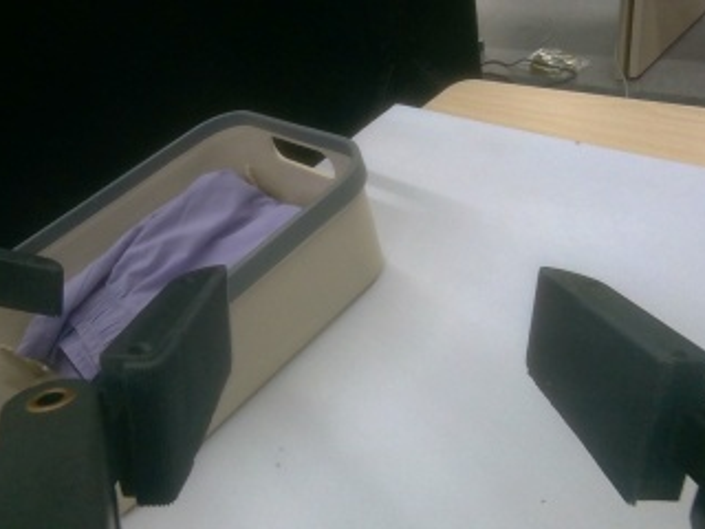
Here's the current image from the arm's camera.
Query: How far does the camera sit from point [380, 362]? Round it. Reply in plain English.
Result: Along the camera's viewing axis, point [380, 362] is 28 centimetres out.
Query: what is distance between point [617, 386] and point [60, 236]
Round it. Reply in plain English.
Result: The distance of point [617, 386] from point [60, 236] is about 38 centimetres.
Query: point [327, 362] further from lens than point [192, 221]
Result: nope
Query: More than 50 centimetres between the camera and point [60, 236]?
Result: nope
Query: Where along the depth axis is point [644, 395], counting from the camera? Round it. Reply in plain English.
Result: From the lens, point [644, 395] is about 7 centimetres away.
